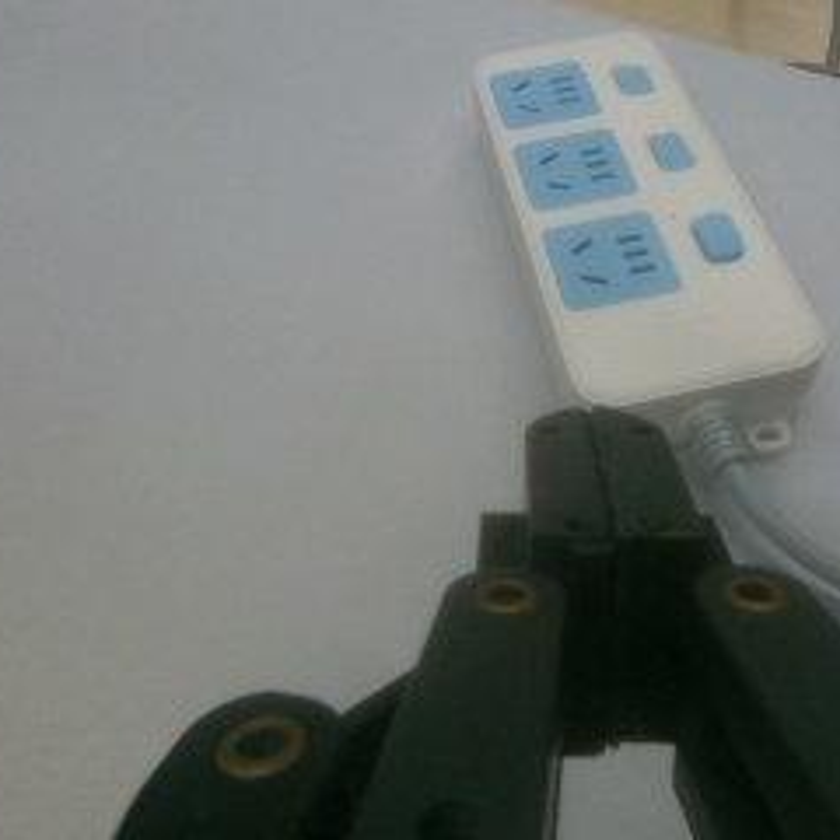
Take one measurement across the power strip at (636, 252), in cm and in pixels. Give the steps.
Real size ~ 7.1 cm
Edge pixels: (537, 282), (759, 217)
Apparent size = sqrt((759 - 537)**2 + (282 - 217)**2) = 231 px
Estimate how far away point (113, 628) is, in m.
0.20
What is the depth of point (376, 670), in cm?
19.0
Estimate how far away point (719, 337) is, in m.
0.20
